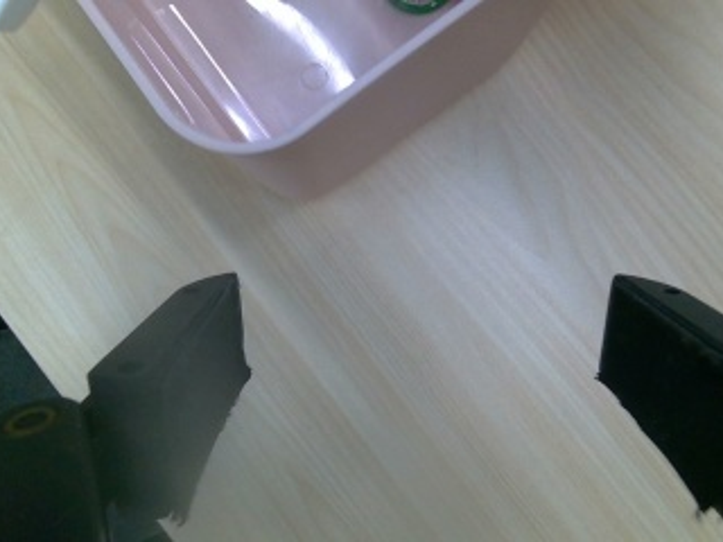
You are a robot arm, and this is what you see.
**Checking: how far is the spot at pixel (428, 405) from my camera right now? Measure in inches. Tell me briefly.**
The depth is 9.9 in.

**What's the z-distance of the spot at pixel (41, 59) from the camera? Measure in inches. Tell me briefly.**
Around 9.9 in.

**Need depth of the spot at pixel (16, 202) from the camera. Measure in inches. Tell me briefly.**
The camera is 9.9 in from the spot at pixel (16, 202).

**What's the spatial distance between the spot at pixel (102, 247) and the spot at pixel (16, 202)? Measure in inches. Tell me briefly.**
Approximately 1.9 in.

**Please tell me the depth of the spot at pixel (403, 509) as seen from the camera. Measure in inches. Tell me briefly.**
Estimated at 9.9 in.

